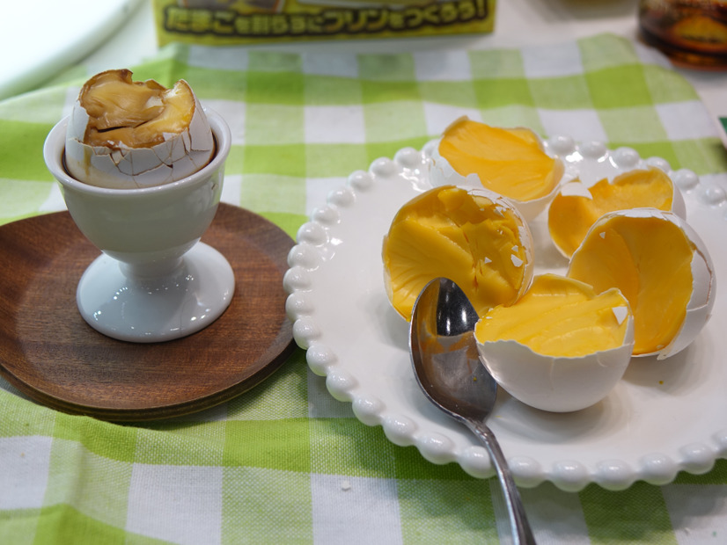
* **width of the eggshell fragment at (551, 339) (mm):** 41
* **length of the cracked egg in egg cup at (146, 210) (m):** 0.078
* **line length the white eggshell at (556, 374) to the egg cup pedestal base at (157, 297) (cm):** 13.0
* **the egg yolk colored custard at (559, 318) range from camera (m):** 0.298
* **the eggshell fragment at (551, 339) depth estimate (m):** 0.290
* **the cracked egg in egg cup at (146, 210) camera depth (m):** 0.304
